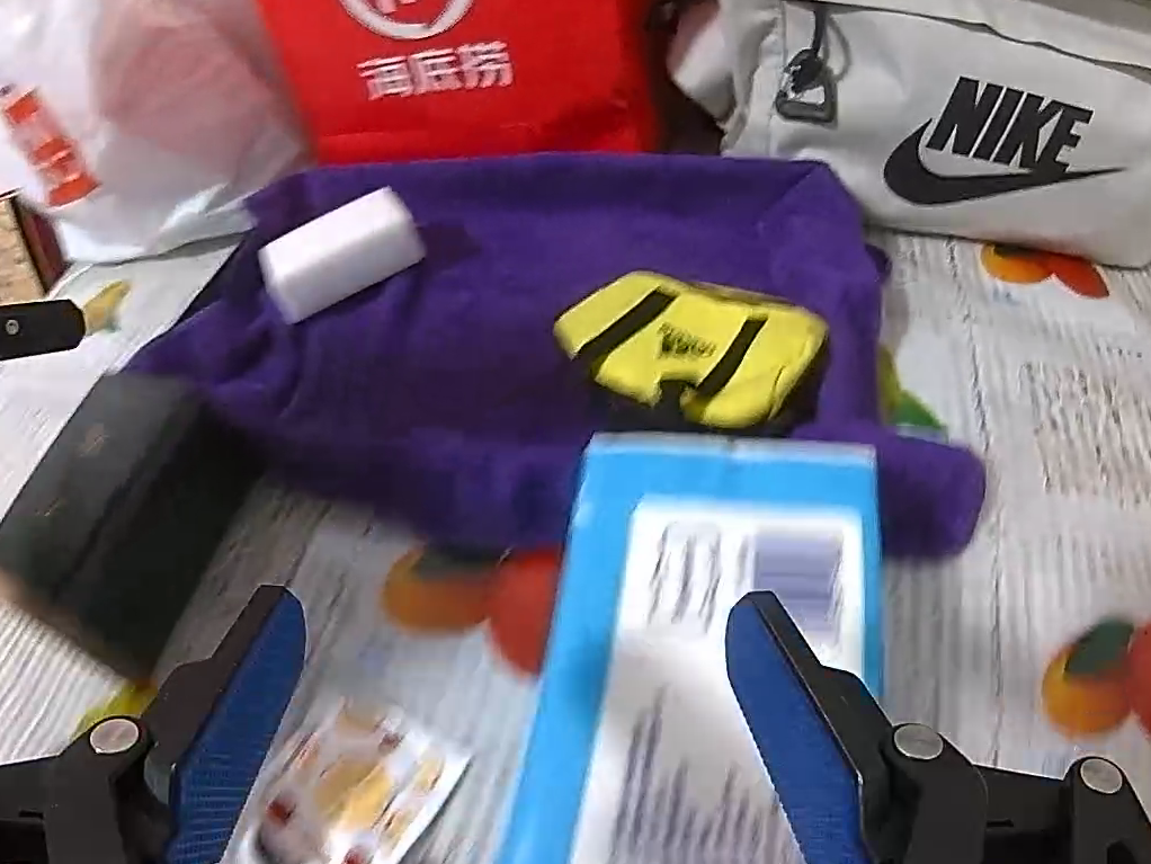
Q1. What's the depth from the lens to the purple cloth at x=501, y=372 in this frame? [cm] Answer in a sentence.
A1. The estimated depth of the purple cloth at x=501, y=372 from the camera is 31.6 cm.

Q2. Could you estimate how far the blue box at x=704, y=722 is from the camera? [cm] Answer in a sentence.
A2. The blue box at x=704, y=722 appears at a camera distance of 14.9 cm.

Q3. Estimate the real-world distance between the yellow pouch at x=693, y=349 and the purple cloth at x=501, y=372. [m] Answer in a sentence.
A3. The vector from the yellow pouch at x=693, y=349 to the purple cloth at x=501, y=372 has a length of 0.089 m.

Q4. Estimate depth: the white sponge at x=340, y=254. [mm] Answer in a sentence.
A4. The white sponge at x=340, y=254 lies at roughly 349 mm from the camera.

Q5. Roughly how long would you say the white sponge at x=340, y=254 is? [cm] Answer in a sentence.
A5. In real life, the white sponge at x=340, y=254 is about 8.7 cm long.

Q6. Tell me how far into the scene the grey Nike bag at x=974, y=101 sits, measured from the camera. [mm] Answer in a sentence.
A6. The grey Nike bag at x=974, y=101 sits 260 mm from the camera.

